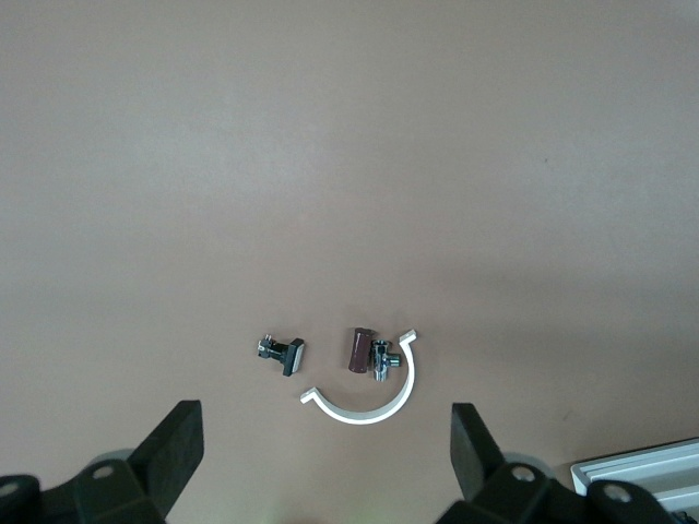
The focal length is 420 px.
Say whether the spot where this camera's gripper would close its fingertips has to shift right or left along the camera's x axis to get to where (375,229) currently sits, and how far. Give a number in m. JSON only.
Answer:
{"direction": "right", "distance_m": 0.042}

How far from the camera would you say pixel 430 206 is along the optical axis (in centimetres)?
60.3

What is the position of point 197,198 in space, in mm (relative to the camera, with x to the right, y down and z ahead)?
(-227, -100, 615)

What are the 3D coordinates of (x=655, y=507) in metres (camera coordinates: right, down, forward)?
(0.065, 0.052, 0.090)

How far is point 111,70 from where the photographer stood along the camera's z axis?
59.3 centimetres

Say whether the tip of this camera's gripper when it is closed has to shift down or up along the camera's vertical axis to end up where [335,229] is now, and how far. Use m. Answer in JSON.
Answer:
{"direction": "up", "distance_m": 0.116}

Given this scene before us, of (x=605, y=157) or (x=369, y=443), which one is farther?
(x=369, y=443)

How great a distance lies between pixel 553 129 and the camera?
582 millimetres

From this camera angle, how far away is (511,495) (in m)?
0.10

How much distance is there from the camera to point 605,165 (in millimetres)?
585

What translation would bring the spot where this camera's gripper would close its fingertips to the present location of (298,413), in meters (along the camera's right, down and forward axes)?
(-0.074, 0.165, 0.491)

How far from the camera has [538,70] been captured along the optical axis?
571 mm

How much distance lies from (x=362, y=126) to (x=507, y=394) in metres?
0.45

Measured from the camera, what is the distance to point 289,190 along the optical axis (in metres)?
0.61

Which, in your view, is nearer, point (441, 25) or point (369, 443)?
point (441, 25)

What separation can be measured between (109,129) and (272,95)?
24.2 centimetres

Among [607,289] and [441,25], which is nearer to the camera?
[441,25]

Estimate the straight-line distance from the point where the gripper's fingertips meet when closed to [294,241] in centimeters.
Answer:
47.1

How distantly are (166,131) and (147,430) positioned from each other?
46.4 cm

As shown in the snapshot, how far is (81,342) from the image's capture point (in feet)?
2.14

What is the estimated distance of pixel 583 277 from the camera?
609 mm

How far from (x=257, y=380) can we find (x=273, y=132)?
37.0 centimetres

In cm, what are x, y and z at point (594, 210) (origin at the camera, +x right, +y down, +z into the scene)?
(34.2, -8.0, 59.5)

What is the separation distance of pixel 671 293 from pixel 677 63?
1.031 feet

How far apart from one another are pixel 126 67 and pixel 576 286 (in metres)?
0.72
